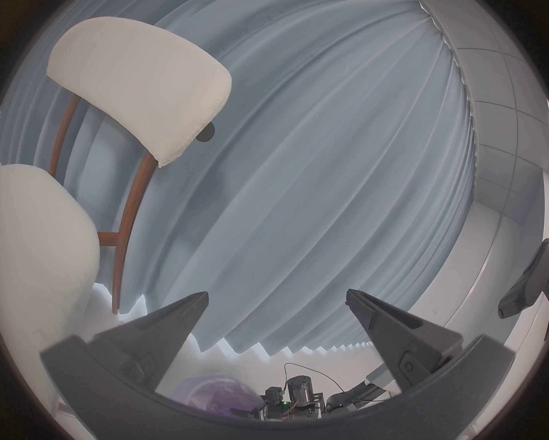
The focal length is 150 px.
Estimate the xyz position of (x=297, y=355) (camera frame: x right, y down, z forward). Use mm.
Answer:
(147, 877, 747)

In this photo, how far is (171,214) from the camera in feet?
1.073

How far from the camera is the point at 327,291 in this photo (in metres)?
0.553

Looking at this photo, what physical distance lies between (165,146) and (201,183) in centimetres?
22.9

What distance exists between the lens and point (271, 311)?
0.479m

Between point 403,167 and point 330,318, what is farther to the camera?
point 330,318

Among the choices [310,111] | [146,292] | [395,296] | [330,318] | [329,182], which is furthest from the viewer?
[395,296]

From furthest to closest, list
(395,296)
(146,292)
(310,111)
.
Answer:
(395,296)
(146,292)
(310,111)

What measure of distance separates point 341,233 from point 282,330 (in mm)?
529

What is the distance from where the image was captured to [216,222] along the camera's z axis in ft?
0.985

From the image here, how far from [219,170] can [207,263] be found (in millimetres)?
236

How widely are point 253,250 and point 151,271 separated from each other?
37.3 cm

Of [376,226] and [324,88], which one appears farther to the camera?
[376,226]

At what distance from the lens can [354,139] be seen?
13.46 inches

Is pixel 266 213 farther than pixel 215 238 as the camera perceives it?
Yes

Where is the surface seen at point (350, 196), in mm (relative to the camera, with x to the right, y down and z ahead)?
(186, -58, 334)

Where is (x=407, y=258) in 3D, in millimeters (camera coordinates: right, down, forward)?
(773, 223, 659)

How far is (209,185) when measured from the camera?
1.088ft

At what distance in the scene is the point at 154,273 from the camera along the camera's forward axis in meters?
0.404

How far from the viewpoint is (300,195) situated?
37.6cm

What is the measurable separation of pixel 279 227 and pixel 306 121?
259 millimetres

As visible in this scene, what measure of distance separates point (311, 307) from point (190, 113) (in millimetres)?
700

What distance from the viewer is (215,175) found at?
0.330 metres
